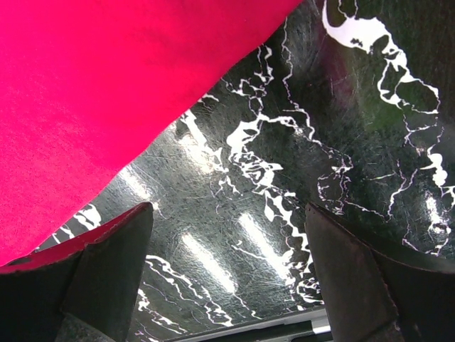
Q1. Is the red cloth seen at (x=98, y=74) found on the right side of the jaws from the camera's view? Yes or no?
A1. No

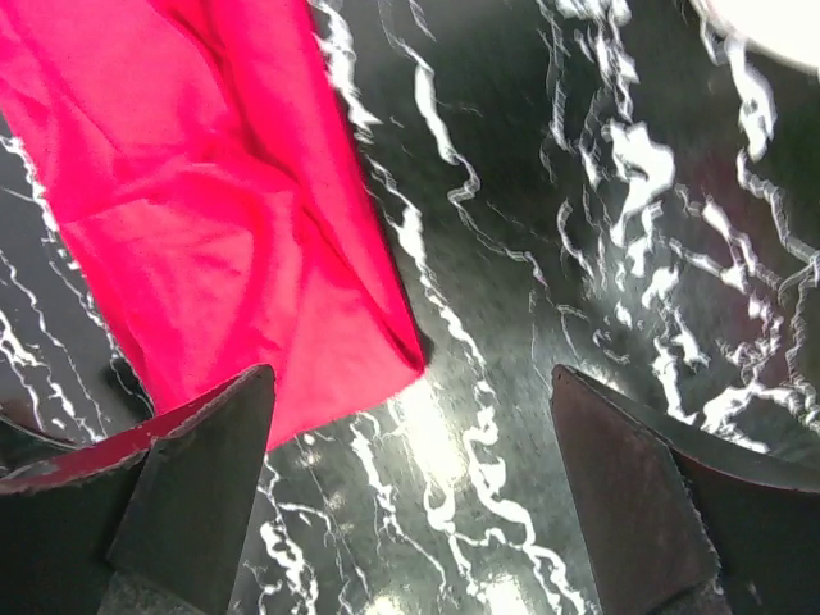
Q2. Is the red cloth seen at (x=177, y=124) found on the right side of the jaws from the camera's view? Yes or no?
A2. No

